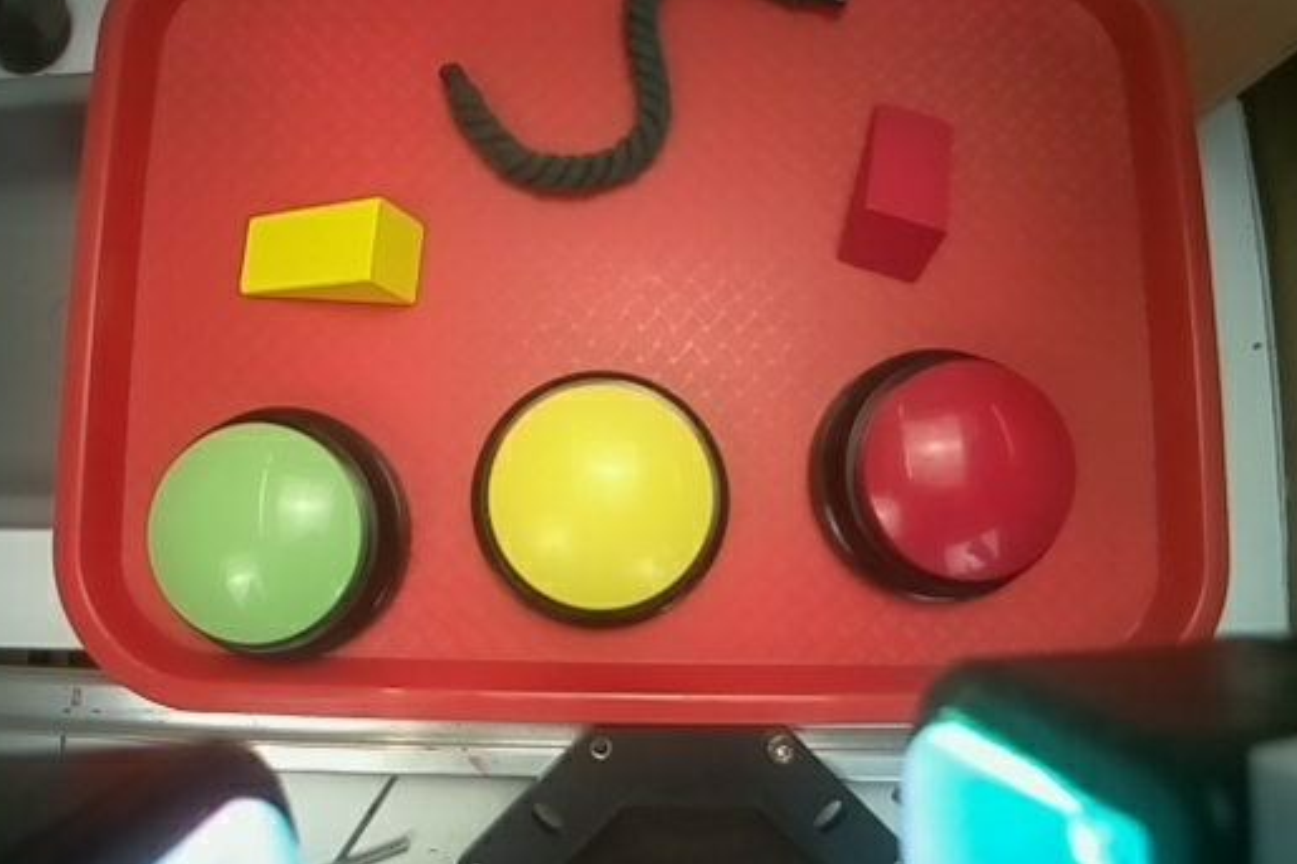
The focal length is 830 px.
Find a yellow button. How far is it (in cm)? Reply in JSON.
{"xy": [600, 497], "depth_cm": 26.0}
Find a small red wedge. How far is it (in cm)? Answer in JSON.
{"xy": [895, 190], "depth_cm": 28.7}
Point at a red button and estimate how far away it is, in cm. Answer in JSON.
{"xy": [963, 469], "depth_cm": 26.7}
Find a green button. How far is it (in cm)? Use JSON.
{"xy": [260, 540], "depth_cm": 25.6}
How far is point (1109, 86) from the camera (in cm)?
31.3
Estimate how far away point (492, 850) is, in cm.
26.8
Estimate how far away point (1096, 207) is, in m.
0.308
